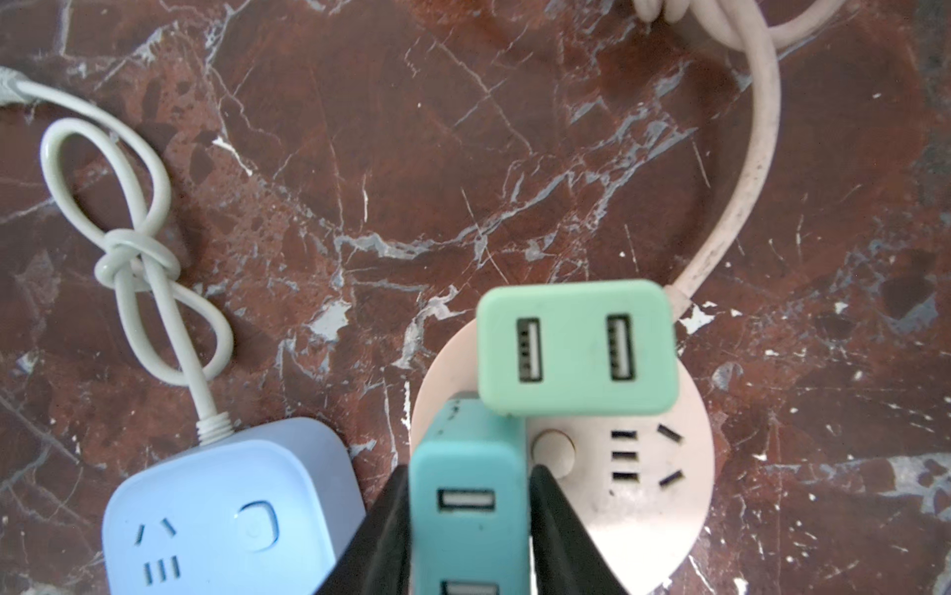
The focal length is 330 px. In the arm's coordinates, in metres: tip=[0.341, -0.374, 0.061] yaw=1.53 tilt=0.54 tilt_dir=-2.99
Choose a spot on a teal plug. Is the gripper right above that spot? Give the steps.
Teal plug: at (468, 479)
Going straight down, the gripper lands at: (471, 489)
Offset right in the picture: about 0.002 m
Offset up in the picture: about 0.013 m
Picture right, in the arm's axes = (cos(yaw), sin(yaw)) = (cos(1.53), sin(1.53)) = (0.041, 0.999)
Picture up, in the arm's axes = (-sin(yaw), cos(yaw)) = (-0.999, 0.041)
Move = offset right * picture right + offset up * picture up = 0.002 * (0.041, 0.999) + 0.013 * (-0.999, 0.041) = (-0.013, 0.003) m
Goal = tip + move = (0.341, -0.374) + (-0.013, 0.003) = (0.328, -0.371) m
Distance to move = sqrt((-0.013)^2 + 0.003^2) = 0.013 m
Lined up (within 0.02 m)? 0.013 < 0.02, so yes
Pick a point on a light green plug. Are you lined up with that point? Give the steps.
Light green plug: at (573, 350)
Going straight down, the gripper lands at: (471, 489)
Offset right in the picture: about 0.024 m
Offset up in the picture: about 0.039 m
Picture right, in the arm's axes = (cos(yaw), sin(yaw)) = (cos(1.53), sin(1.53)) = (0.041, 0.999)
Picture up, in the arm's axes = (-sin(yaw), cos(yaw)) = (-0.999, 0.041)
Move = offset right * picture right + offset up * picture up = 0.024 * (0.041, 0.999) + 0.039 * (-0.999, 0.041) = (-0.038, 0.026) m
Goal = tip + move = (0.341, -0.374) + (-0.038, 0.026) = (0.303, -0.348) m
Distance to move = sqrt((-0.038)^2 + 0.026^2) = 0.046 m
Lined up (within 0.02 m)? 0.046 >= 0.02, so no
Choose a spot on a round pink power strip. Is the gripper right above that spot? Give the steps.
Round pink power strip: at (643, 514)
Going straight down, the gripper lands at: (471, 489)
Offset right in the picture: about 0.055 m
Offset up in the picture: about -0.015 m
Picture right, in the arm's axes = (cos(yaw), sin(yaw)) = (cos(1.53), sin(1.53)) = (0.041, 0.999)
Picture up, in the arm's axes = (-sin(yaw), cos(yaw)) = (-0.999, 0.041)
Move = offset right * picture right + offset up * picture up = 0.055 * (0.041, 0.999) + (-0.015) * (-0.999, 0.041) = (0.017, 0.054) m
Goal = tip + move = (0.341, -0.374) + (0.017, 0.054) = (0.358, -0.320) m
Distance to move = sqrt(0.017^2 + 0.054^2) = 0.057 m
Lined up (within 0.02 m)? 0.057 >= 0.02, so no
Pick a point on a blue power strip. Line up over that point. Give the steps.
Blue power strip: at (232, 514)
Going straight down, the gripper lands at: (471, 489)
Offset right in the picture: about -0.094 m
Offset up in the picture: about -0.024 m
Picture right, in the arm's axes = (cos(yaw), sin(yaw)) = (cos(1.53), sin(1.53)) = (0.041, 0.999)
Picture up, in the arm's axes = (-sin(yaw), cos(yaw)) = (-0.999, 0.041)
Move = offset right * picture right + offset up * picture up = -0.094 * (0.041, 0.999) + (-0.024) * (-0.999, 0.041) = (0.020, -0.095) m
Goal = tip + move = (0.341, -0.374) + (0.020, -0.095) = (0.361, -0.469) m
Distance to move = sqrt(0.020^2 + (-0.095)^2) = 0.097 m
Lined up already (within 0.02 m)? 0.097 >= 0.02, so no
